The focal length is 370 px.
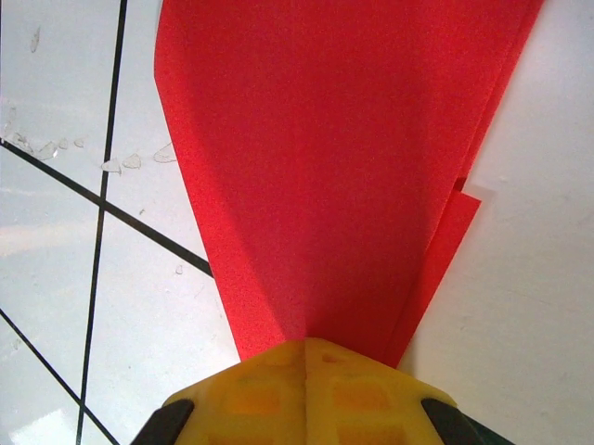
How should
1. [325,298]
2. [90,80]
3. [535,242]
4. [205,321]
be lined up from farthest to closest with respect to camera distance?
[90,80], [205,321], [325,298], [535,242]

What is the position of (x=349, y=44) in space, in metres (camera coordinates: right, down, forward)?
(0.011, -0.036, 0.073)

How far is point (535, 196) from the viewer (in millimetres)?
65

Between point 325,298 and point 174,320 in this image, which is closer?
point 325,298

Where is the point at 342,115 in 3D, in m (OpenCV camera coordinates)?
(0.010, -0.023, 0.076)

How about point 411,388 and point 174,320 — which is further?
point 174,320

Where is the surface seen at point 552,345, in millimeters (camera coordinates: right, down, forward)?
(46, 22, 66)

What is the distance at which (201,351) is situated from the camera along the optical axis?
0.390ft

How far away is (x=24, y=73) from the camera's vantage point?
16.5 cm

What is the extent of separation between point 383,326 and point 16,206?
0.647 ft

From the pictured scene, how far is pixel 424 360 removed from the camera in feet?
0.26

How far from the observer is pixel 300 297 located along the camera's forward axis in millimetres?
90

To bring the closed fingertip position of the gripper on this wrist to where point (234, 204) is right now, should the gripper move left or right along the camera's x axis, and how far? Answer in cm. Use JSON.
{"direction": "left", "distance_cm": 1.9}

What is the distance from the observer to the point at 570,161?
61 millimetres

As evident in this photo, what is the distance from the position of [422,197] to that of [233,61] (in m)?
0.06

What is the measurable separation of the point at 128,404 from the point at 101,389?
0.02 metres

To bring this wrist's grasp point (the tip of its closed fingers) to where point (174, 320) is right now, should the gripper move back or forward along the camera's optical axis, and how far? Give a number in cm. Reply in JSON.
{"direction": "forward", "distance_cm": 3.2}

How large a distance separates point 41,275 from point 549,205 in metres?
0.21

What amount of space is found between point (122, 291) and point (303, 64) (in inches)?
4.34

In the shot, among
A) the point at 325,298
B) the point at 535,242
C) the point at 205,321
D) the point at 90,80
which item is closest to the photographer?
the point at 535,242

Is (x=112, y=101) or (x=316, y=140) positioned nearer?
(x=316, y=140)

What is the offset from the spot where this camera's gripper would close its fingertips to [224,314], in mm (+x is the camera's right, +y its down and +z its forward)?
(-24, -8, 18)

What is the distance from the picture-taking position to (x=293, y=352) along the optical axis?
0.270ft

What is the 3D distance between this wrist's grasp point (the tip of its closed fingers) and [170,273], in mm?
57

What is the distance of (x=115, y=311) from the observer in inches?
5.71

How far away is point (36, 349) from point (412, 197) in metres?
0.21

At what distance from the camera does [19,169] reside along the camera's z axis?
0.18 metres
